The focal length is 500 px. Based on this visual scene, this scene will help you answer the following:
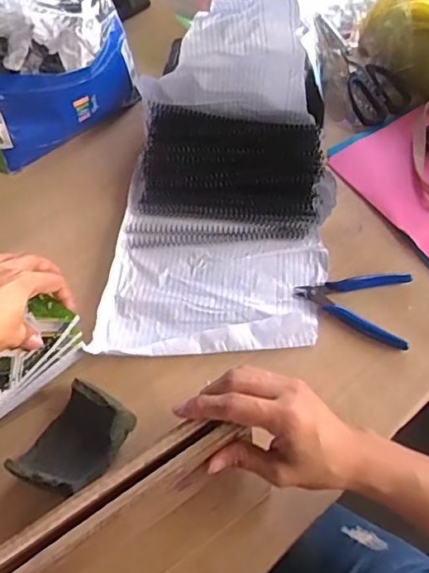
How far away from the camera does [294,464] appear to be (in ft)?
1.253

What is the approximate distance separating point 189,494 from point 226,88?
0.456 m

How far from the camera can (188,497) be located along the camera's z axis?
466mm

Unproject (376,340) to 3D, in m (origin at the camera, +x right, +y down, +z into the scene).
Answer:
(0.173, 0.056, 0.534)

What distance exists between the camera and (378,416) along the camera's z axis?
1.669 ft

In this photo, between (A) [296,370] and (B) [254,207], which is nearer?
(A) [296,370]

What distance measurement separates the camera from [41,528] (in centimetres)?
37.1

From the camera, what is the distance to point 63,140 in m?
0.669

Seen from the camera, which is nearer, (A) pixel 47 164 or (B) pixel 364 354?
(B) pixel 364 354

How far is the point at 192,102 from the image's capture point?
0.635 meters

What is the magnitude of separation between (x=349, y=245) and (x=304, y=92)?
0.196 metres

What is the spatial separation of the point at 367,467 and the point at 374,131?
43.7cm

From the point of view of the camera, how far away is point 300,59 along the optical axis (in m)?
0.574

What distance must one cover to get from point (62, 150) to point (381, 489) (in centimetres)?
57.3

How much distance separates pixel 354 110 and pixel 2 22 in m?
0.457

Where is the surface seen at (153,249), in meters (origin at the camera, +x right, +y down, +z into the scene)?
(-0.072, -0.046, 0.605)

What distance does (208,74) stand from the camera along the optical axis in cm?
59.9

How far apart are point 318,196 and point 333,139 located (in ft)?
0.400

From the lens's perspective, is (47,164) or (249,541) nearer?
(249,541)

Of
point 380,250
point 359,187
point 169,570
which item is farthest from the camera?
point 359,187

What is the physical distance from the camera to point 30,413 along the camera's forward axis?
52.7 cm

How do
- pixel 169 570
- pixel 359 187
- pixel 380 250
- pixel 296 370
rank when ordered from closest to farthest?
pixel 169 570 → pixel 296 370 → pixel 380 250 → pixel 359 187

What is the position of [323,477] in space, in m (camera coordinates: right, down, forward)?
(0.082, 0.141, 0.386)
